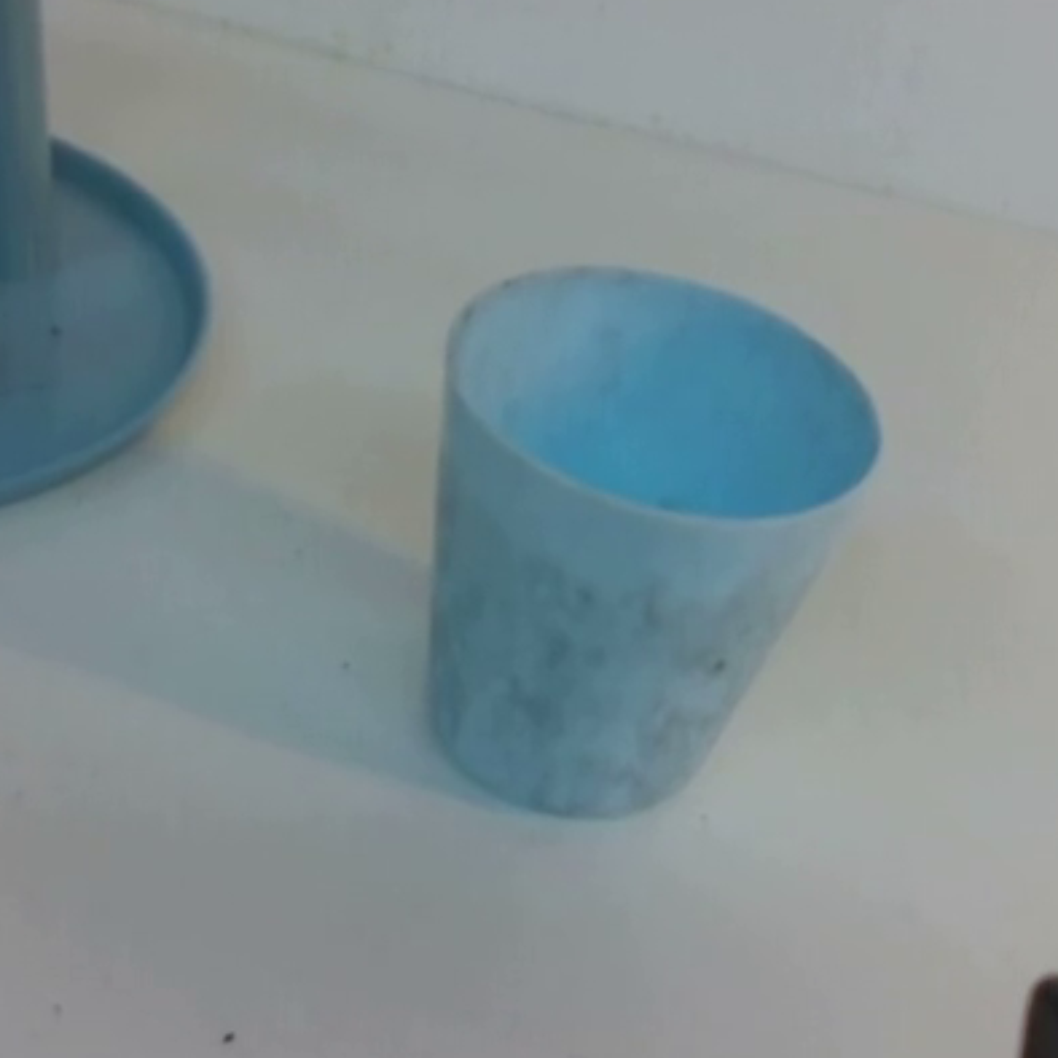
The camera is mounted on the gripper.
Q: I'd like the real length of the light blue cup, please. (Unit: centimetres) Answer in JSON.
A: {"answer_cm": 10.6}
Q: Not the length, the width: how wide is the light blue cup (centimetres)? Answer in JSON.
A: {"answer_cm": 6.8}
Q: How far does the light blue cup lie from the point of view of this shot (centimetres)? Answer in JSON.
A: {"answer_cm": 33.1}
